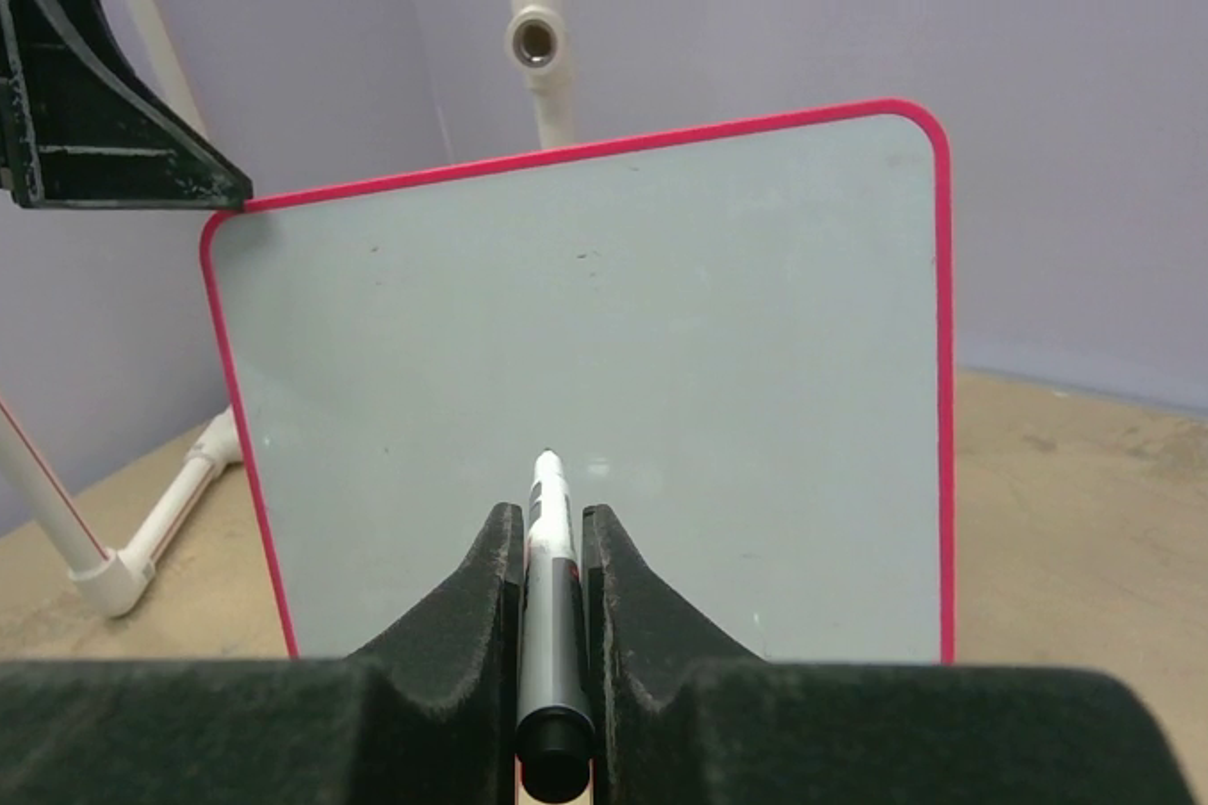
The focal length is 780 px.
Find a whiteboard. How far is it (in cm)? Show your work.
Location: (652, 303)
Endpoints: (230, 388), (949, 381)
Size in the image = √((949 − 230)² + (388 − 381)²) = 719 px
Real size ≈ 34.4 cm
Distance = focal length × real size / size in the image = 780 × 34.4 / 719 = 37.3 cm
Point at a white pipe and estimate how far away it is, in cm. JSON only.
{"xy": [537, 45], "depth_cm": 48.9}
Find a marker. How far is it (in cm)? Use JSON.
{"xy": [553, 734], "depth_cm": 8.9}
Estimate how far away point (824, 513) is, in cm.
34.8
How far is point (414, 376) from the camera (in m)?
0.377
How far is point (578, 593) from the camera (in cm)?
12.5
